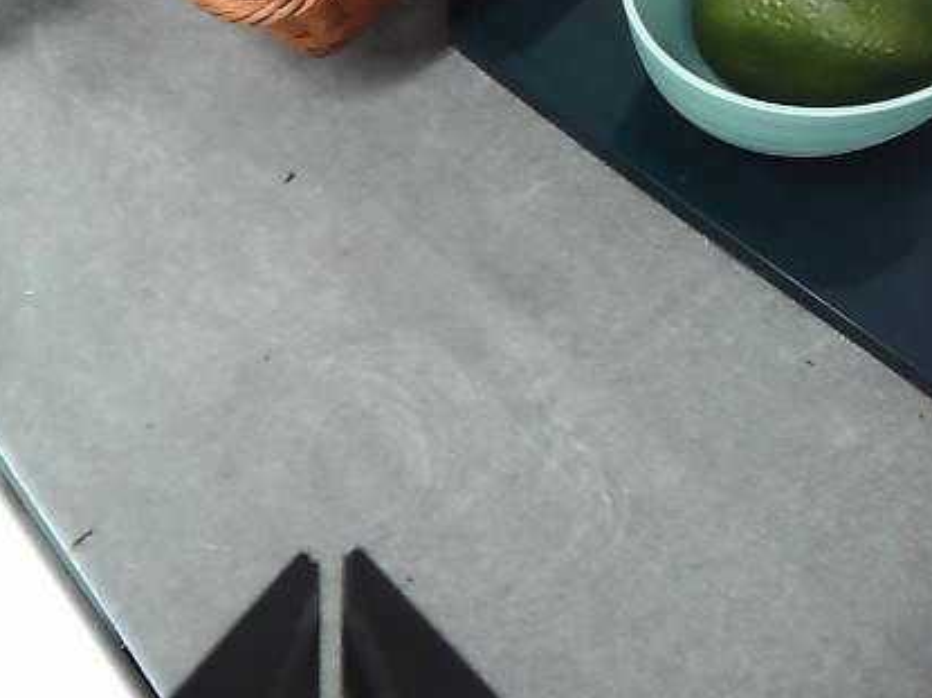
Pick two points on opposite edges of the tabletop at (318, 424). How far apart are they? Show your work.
Physical span ≈ 23.9 cm
Opposite edges: (139, 651), (553, 128)
Apparent span = √((553 − 139)² + (651 − 128)²) = 667 px
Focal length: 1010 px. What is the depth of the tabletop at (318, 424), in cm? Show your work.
Distance = focal length × physical span ÷ apparent span = 1010 × 23.9 ÷ 667 = 36.2 cm
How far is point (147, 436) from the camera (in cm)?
37.0
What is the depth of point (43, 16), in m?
0.475
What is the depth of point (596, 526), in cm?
31.8
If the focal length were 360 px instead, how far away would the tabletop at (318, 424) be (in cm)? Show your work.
Distance = focal length × physical span ÷ apparent span = 360 × 23.9 ÷ 667 = 12.9 cm
